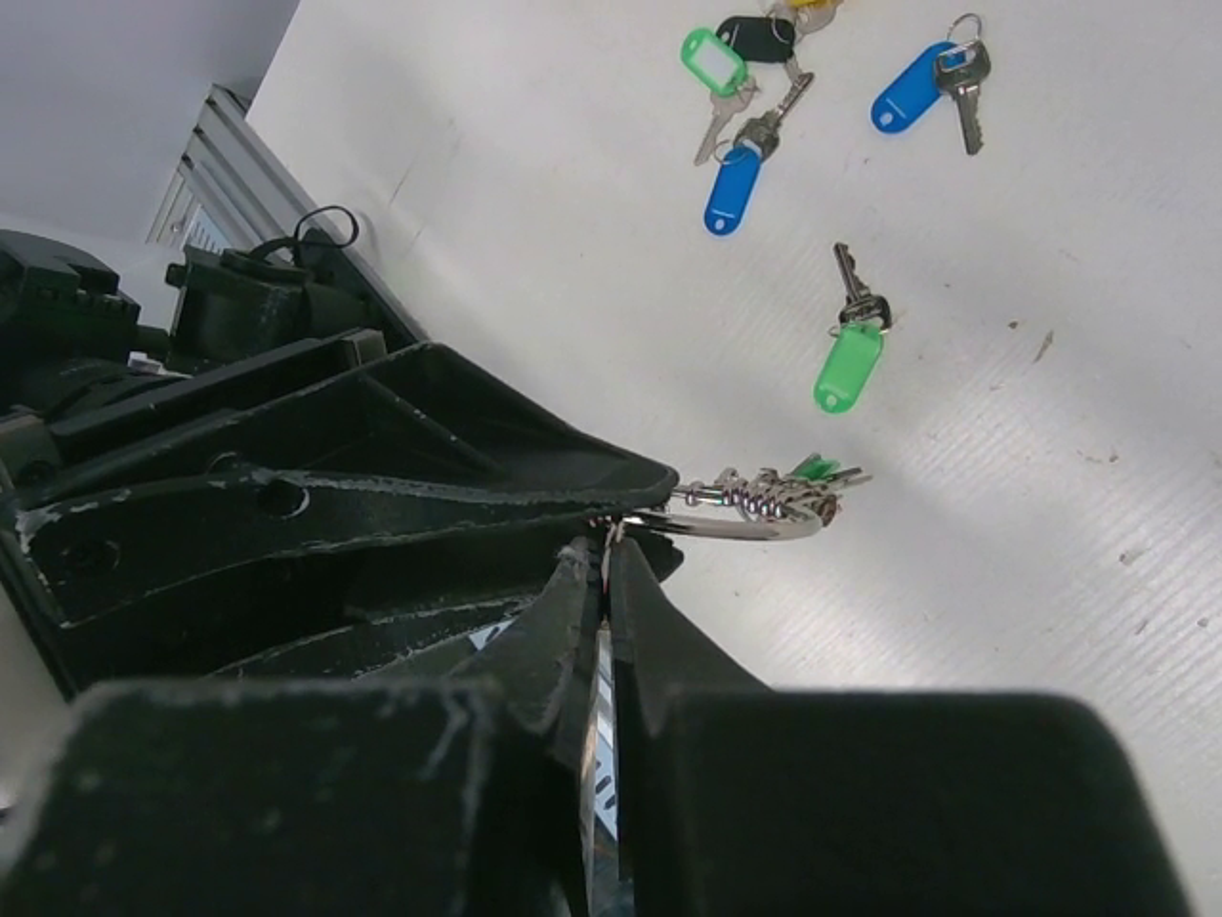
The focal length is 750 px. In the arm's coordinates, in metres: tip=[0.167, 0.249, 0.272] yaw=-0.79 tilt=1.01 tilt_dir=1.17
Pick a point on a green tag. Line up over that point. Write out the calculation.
Green tag: pixel (854, 354)
Going straight down, the gripper lands at: (877, 506)
Offset right in the image ≈ -0.010 m
Offset up in the image ≈ 0.076 m
Image right, in the arm's axes = (cos(yaw), sin(yaw)) = (cos(-0.79), sin(-0.79)) = (0.704, -0.710)
Image up, in the arm's axes = (-sin(yaw), cos(yaw)) = (0.710, 0.704)
Move = offset right × image right + offset up × image up = -0.010 × (0.704, -0.710) + 0.076 × (0.710, 0.704) = (0.047, 0.061) m
New position = tip + move = (0.167, 0.249) + (0.047, 0.061) = (0.214, 0.310) m
Distance to move = √(0.047² + 0.061²) = 0.077 m
Lined up before the move (within 0.02 m)? 0.077 ≥ 0.02, so no
